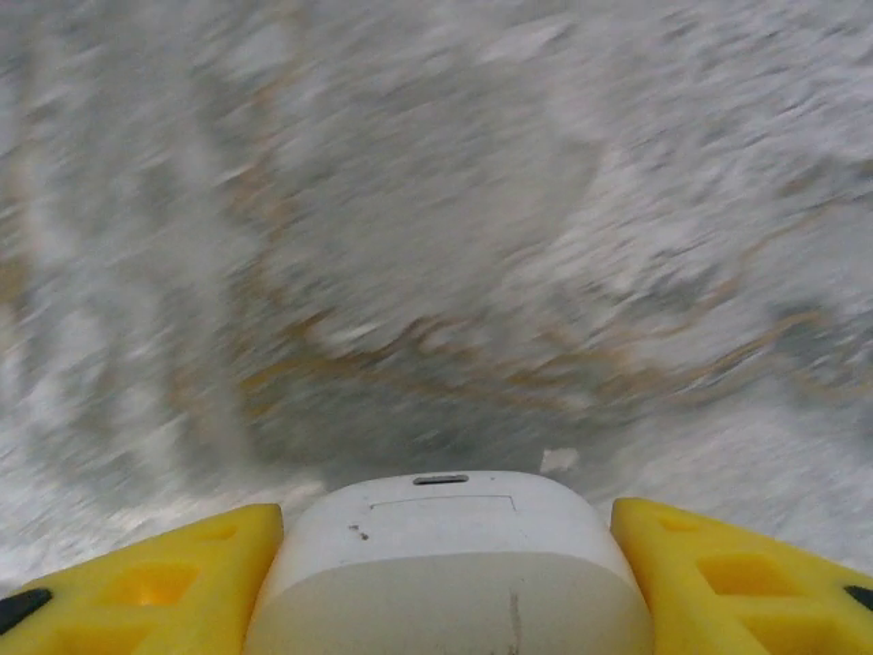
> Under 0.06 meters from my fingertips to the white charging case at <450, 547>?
Yes.
